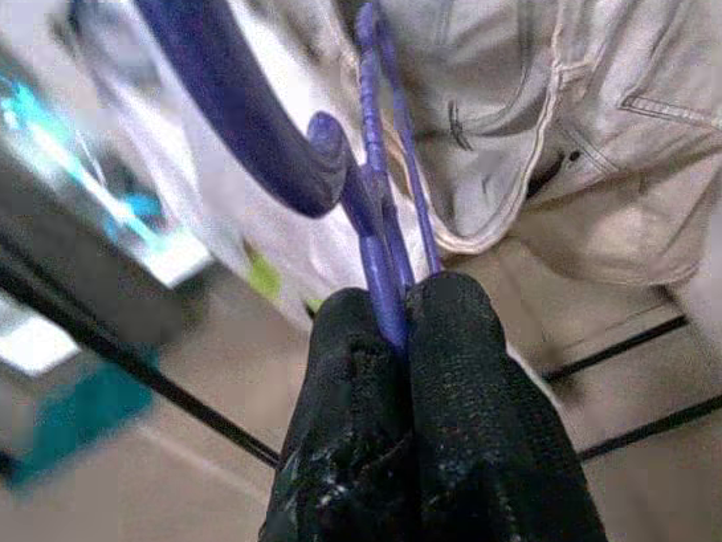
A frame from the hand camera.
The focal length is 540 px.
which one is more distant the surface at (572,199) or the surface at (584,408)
The surface at (584,408)
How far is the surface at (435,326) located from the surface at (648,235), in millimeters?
388 millimeters
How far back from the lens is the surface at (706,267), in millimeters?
469 millimeters
